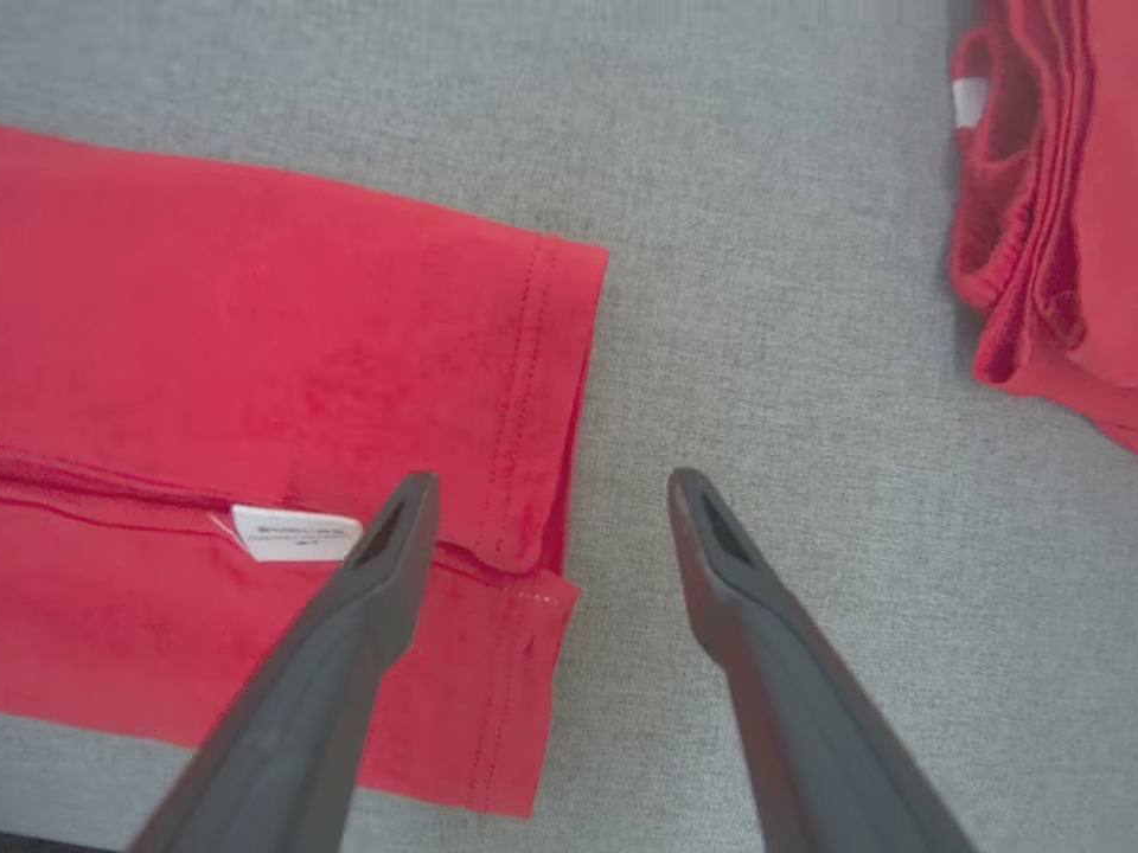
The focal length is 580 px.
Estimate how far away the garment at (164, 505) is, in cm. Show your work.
Actual size ≈ 15.6 cm
Endpoints: (121, 732), (229, 166)
Size in the image = sqrt((229 - 121)^2 + (732 - 166)^2) = 576 px
Distance from the camera = focal length * actual size / size in the image = 580 * 15.6 / 576 = 15.7 cm
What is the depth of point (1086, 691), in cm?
18.4
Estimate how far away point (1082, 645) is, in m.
0.18
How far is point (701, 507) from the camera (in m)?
0.10
